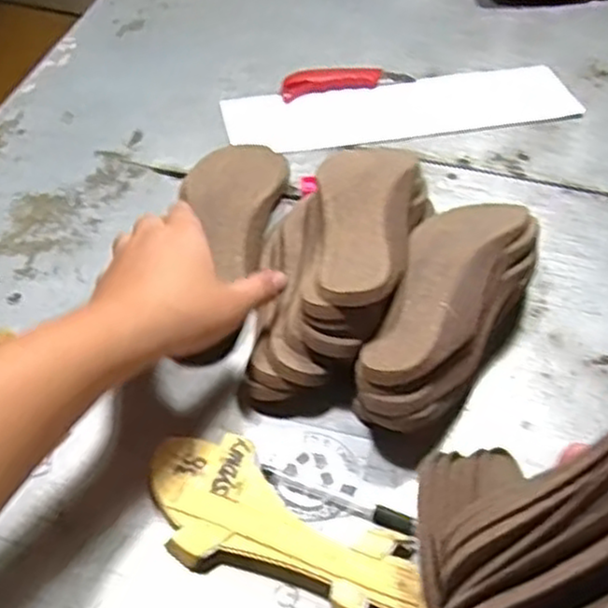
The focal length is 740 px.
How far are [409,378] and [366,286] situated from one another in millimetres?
73

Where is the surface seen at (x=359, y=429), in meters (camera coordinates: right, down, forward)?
(0.043, 0.097, 0.572)

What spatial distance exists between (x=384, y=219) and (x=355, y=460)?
0.621 feet

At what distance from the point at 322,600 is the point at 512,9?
0.845 metres

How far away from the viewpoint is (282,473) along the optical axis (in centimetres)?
54.1

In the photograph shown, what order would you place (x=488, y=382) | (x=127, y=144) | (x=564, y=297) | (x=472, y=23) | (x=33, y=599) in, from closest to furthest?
(x=33, y=599), (x=488, y=382), (x=564, y=297), (x=127, y=144), (x=472, y=23)

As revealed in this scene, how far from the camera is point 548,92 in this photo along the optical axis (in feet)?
2.836

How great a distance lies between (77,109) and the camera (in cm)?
83.8

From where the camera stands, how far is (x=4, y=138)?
800 millimetres

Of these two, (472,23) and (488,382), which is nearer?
(488,382)

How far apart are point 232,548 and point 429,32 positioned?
71.6 cm

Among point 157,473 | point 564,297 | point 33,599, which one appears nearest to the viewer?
point 33,599

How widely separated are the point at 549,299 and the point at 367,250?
0.202 meters

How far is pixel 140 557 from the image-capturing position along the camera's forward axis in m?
0.505

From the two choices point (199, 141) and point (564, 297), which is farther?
point (199, 141)

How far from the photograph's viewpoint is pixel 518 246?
0.604m

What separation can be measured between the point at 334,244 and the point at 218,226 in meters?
0.126

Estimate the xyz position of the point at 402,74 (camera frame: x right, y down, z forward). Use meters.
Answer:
(0.116, -0.272, 0.886)

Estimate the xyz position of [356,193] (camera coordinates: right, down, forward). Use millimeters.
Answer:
(43, -91, 619)

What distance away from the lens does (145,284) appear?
0.480m

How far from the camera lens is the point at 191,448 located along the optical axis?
54.0cm

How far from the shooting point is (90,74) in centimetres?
88.5
